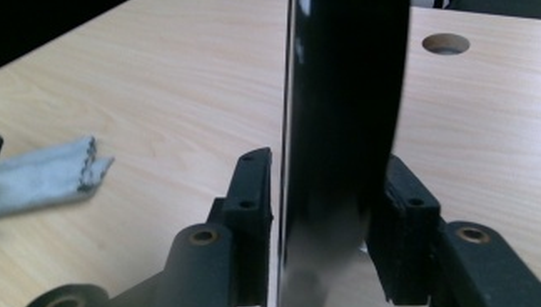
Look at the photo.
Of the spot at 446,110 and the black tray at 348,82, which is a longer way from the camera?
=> My answer is the spot at 446,110.
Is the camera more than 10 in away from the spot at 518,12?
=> Yep
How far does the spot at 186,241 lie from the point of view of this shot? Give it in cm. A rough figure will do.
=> 7 cm from the camera.
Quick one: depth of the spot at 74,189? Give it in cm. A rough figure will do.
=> Looks like 30 cm.
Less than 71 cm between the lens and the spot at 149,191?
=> Yep
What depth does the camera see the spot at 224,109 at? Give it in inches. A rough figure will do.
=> Roughly 15 in from the viewpoint.
